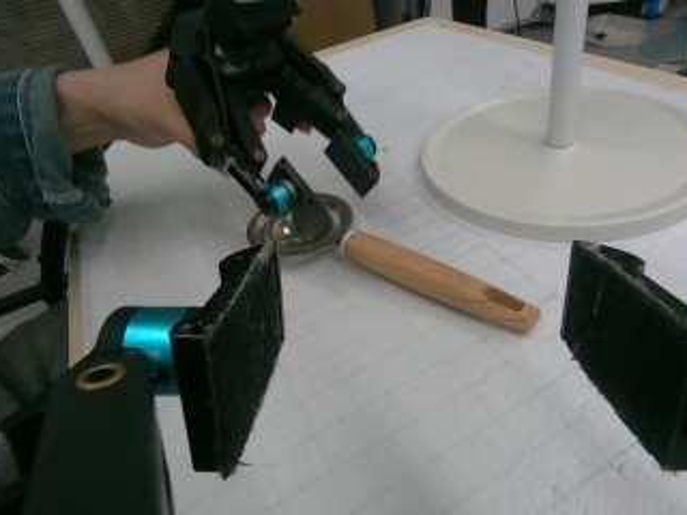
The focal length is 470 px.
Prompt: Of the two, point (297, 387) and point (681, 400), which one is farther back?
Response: Point (297, 387)

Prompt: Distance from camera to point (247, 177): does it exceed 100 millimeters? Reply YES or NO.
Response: YES

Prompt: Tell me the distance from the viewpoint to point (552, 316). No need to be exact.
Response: 233 millimeters

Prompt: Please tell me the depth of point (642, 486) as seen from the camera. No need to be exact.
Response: 165 millimeters

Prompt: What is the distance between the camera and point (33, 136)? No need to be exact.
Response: 316 millimeters

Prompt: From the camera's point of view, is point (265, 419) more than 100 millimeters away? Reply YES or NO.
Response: YES

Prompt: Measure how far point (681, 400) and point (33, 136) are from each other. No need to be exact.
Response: 368 millimeters

